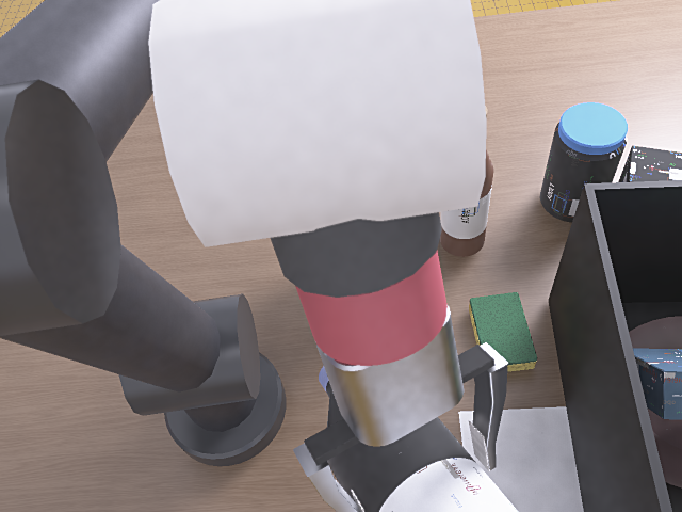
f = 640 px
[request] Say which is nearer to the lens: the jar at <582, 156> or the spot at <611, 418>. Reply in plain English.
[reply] Of the jar at <582, 156> and the spot at <611, 418>, the camera is closer to the spot at <611, 418>.
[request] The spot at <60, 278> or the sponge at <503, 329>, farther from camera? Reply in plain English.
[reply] Comparing the sponge at <503, 329> and the spot at <60, 278>, the more distant object is the sponge at <503, 329>.
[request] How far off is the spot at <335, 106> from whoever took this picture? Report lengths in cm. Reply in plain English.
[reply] The estimated depth of the spot at <335, 106> from the camera is 21.5 cm.
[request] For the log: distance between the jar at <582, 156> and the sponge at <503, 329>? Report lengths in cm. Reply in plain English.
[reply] The sponge at <503, 329> lies at a distance from the jar at <582, 156> of about 22.7 cm.
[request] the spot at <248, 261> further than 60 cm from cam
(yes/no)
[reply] Yes
